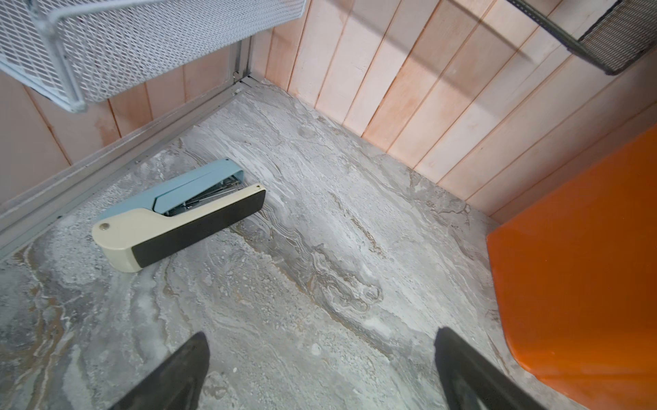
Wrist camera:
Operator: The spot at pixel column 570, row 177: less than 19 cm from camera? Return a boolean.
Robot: false
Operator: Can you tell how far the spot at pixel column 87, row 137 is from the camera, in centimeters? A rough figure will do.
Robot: about 29 cm
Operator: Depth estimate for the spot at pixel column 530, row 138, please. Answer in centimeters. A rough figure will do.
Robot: about 42 cm
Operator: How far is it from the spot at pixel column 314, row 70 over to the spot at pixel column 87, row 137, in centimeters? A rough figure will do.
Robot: about 37 cm
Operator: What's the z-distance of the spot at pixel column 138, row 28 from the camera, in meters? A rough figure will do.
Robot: about 0.14 m
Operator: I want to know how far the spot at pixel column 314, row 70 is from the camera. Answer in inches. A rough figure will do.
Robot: about 18 in
